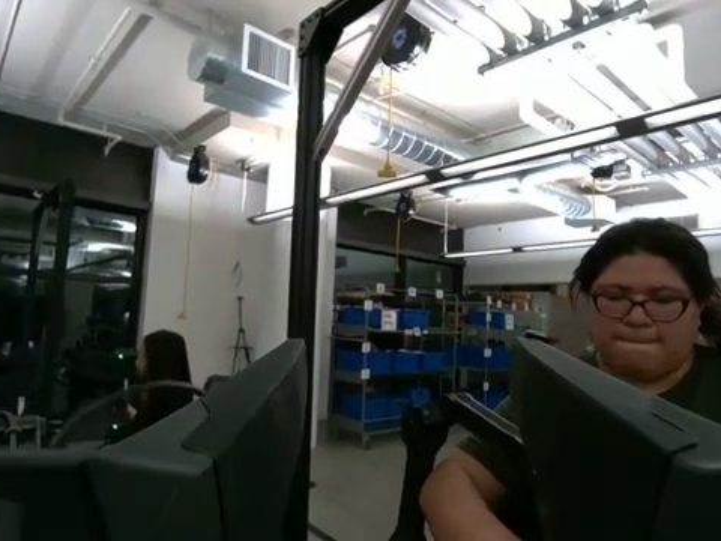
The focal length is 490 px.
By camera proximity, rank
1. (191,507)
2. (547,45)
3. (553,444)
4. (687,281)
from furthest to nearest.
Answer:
(547,45) > (687,281) > (553,444) > (191,507)

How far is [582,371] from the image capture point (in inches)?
3.32

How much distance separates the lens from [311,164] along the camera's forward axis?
0.78 metres

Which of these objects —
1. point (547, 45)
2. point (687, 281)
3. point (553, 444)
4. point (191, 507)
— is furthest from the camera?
point (547, 45)

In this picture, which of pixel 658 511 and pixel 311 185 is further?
pixel 311 185

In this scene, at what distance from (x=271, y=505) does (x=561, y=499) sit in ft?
0.16

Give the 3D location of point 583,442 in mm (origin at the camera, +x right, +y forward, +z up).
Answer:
(35, 75, -27)

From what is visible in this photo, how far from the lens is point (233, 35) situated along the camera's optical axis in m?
3.25

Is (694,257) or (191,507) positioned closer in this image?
(191,507)

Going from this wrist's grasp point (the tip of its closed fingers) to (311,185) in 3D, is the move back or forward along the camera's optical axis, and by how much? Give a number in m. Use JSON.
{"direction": "forward", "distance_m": 0.671}

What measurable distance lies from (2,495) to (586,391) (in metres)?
0.07

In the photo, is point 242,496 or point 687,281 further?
point 687,281

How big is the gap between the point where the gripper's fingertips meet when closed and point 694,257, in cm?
72.8

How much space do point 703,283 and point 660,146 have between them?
3477 millimetres

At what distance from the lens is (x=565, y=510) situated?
81 millimetres

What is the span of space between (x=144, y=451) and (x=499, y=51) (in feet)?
8.88

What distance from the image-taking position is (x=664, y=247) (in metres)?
0.68

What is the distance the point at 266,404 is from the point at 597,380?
0.05m

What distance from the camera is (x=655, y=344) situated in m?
0.67

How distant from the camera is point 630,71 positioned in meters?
2.51

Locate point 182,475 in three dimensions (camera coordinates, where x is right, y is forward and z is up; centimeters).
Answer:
(-1.8, 5.0, -2.1)

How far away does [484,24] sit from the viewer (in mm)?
2283

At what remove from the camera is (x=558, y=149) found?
2.69 m

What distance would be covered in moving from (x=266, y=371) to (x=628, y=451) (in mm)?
56

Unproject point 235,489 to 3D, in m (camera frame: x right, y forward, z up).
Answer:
(-0.016, 0.063, -0.028)

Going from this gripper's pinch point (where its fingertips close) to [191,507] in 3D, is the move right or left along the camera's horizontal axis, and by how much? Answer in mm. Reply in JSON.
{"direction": "left", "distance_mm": 29}

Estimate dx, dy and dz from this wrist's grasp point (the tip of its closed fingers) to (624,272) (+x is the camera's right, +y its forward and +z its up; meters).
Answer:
(0.371, 0.586, 0.017)
